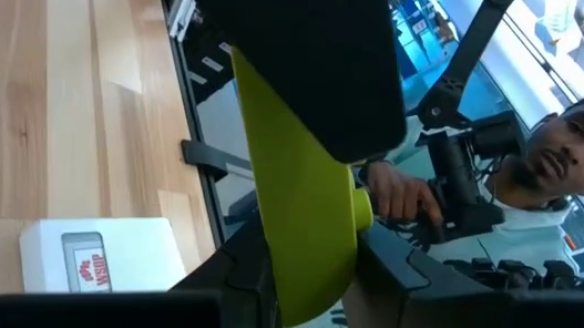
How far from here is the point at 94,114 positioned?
0.903 feet

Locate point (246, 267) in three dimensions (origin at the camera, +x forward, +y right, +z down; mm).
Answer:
(70, -9, 20)

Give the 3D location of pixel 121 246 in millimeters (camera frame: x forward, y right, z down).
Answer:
(219, -106, 51)

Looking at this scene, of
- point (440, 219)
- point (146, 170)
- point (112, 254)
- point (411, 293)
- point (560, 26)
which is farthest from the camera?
point (560, 26)

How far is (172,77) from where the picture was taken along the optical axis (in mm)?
393

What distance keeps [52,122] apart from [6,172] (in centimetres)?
5.3

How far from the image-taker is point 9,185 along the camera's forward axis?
19.8cm

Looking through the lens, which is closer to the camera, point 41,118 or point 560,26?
point 41,118

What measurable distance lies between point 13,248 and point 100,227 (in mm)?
44

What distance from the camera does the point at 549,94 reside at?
3.45 meters

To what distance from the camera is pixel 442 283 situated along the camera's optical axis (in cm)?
6.4

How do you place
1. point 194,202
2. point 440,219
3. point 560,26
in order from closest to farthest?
1. point 194,202
2. point 440,219
3. point 560,26

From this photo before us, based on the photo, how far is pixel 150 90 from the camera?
1.141 feet

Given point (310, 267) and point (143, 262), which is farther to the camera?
point (143, 262)

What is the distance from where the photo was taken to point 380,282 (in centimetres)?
7.4

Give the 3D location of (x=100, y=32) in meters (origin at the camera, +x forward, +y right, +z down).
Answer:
(0.327, -0.181, -0.124)

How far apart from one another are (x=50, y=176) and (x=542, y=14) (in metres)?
4.36

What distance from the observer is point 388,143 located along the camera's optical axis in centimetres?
5.4

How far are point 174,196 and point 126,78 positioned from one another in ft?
0.40

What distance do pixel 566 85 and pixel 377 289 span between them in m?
4.22

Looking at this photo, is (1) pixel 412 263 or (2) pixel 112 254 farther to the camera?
(2) pixel 112 254

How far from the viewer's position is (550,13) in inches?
134.49
